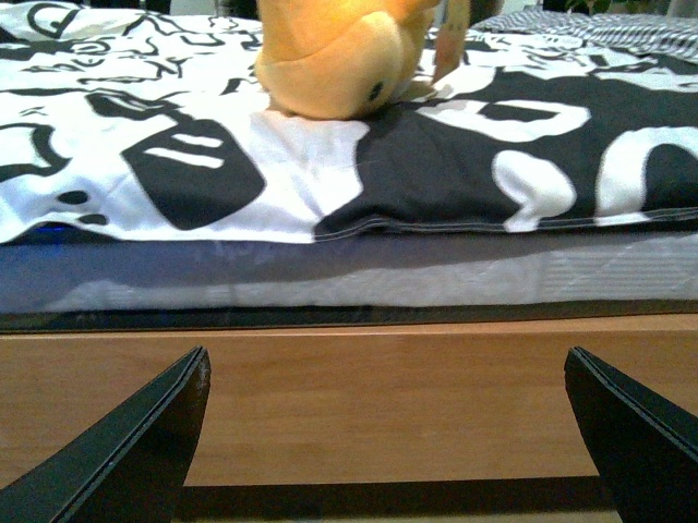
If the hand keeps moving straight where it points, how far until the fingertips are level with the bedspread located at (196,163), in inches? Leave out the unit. 6.6
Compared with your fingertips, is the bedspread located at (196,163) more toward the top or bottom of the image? top
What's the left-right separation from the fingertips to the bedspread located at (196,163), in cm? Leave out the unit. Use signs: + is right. -9.6
